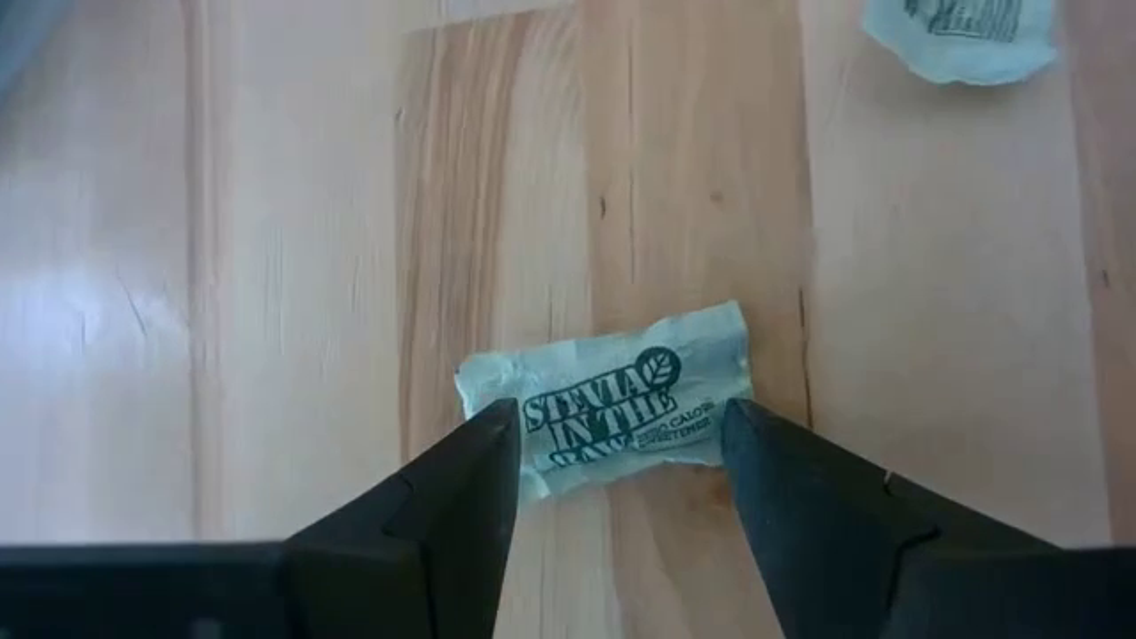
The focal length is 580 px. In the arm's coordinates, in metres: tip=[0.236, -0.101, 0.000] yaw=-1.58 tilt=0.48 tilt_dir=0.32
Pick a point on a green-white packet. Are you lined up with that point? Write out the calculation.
Green-white packet: pixel (622, 396)
Spot straight below the gripper: (625, 425)
Gap right in the image ≈ 0.000 m
Gap up in the image ≈ 0.006 m
Image right, in the arm's axes = (cos(yaw), sin(yaw)) = (cos(-1.58), sin(-1.58)) = (-0.009, -1.000)
Image up, in the arm's axes = (-sin(yaw), cos(yaw)) = (1.000, -0.009)
Move = gap right × image right + gap up × image up = 0.000 × (-0.009, -1.000) + 0.006 × (1.000, -0.009) = (0.006, 0.000) m
Target = tip + move = (0.236, -0.101) + (0.006, 0.000) = (0.242, -0.101) m
Length of the move = √(0.006² + 0.000²) = 0.006 m
Lined up (within 0.02 m)? 0.006 < 0.02, so yes
